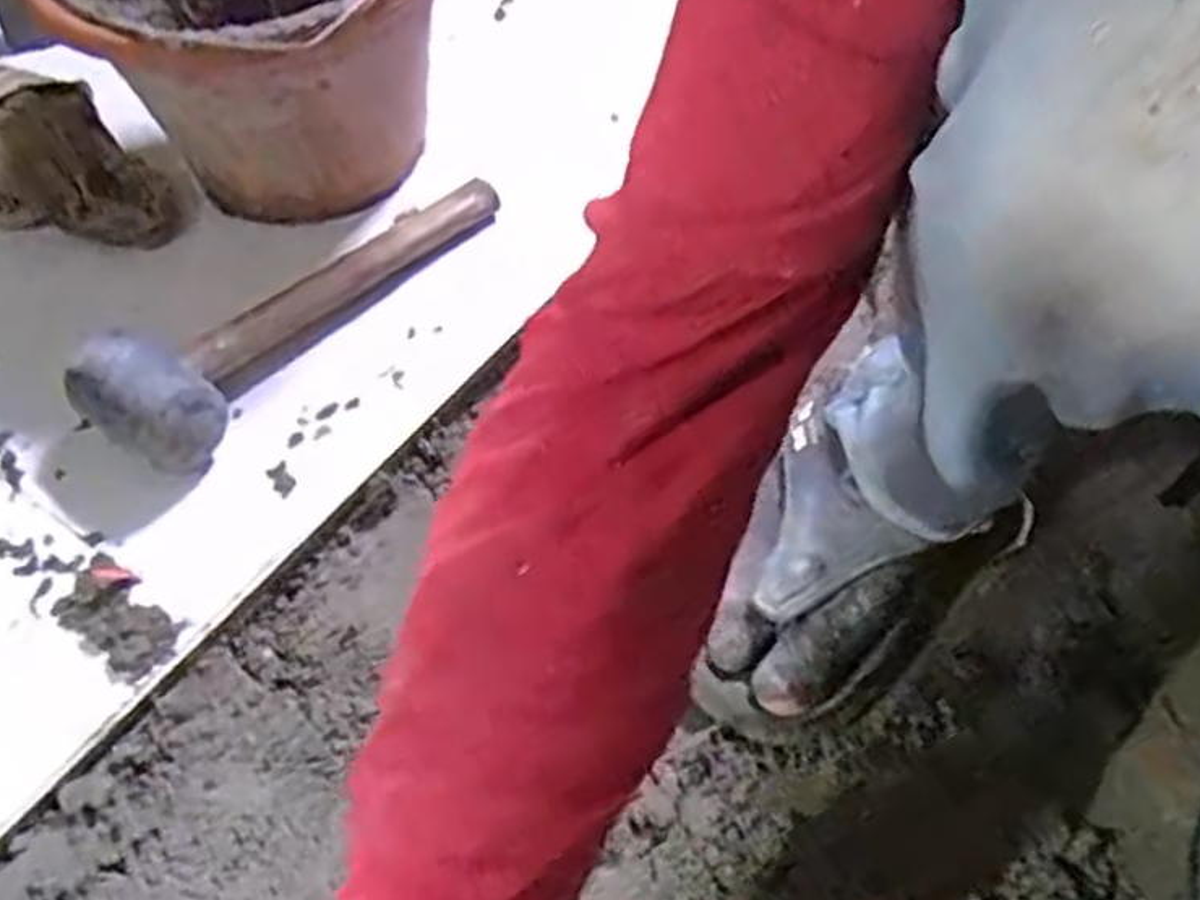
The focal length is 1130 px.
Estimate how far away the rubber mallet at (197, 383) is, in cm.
64.2
